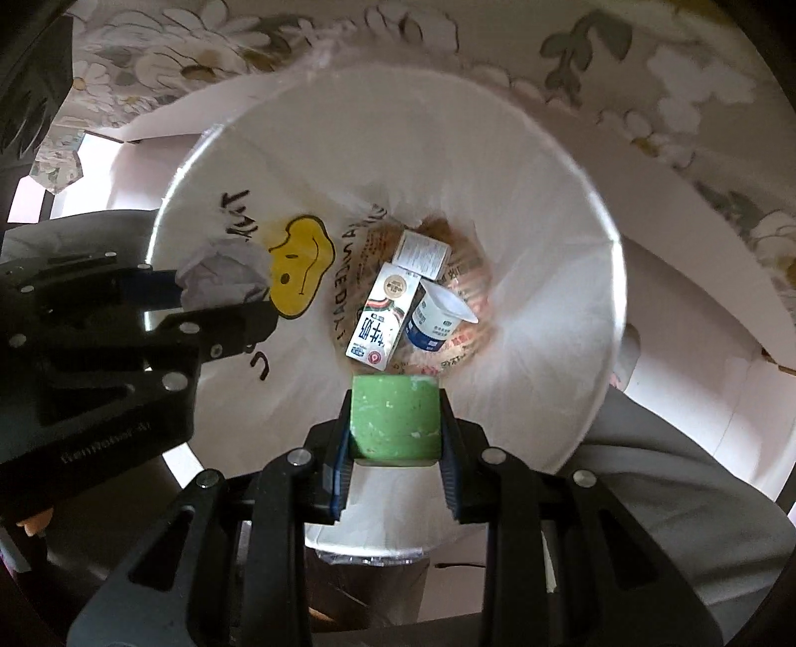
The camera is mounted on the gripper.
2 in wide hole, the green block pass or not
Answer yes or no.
yes
